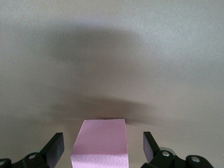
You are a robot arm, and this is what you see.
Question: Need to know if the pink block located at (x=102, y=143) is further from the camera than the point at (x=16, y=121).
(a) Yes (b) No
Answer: b

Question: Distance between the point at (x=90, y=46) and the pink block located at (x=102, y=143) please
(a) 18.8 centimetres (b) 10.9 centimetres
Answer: b

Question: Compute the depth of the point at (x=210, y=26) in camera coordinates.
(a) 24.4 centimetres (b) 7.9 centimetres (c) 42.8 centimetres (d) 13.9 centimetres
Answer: d

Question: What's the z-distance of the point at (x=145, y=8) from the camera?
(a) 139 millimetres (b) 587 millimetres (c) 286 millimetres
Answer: a

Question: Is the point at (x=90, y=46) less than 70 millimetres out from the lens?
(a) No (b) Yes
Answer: a

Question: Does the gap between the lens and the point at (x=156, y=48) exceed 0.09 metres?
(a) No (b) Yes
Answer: b

